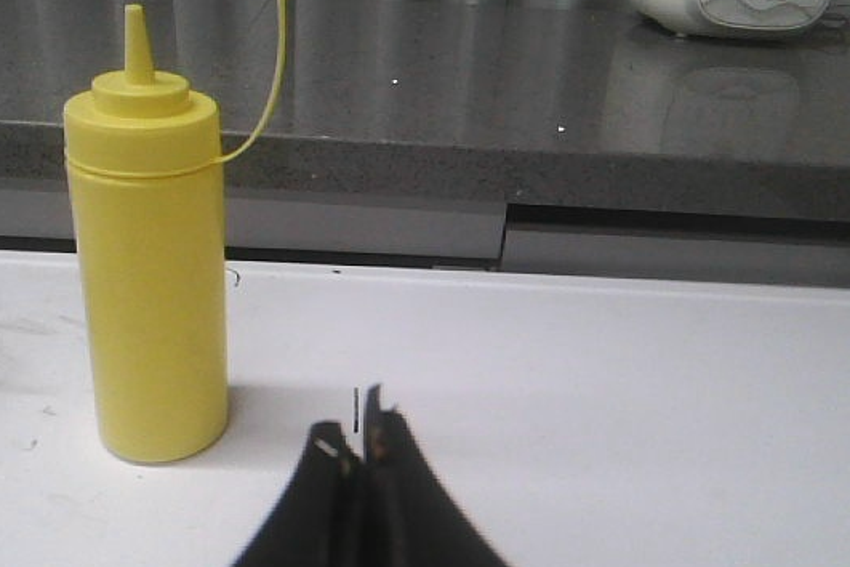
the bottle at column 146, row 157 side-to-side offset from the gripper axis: 8.1 cm left
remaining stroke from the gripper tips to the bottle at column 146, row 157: 19.8 cm
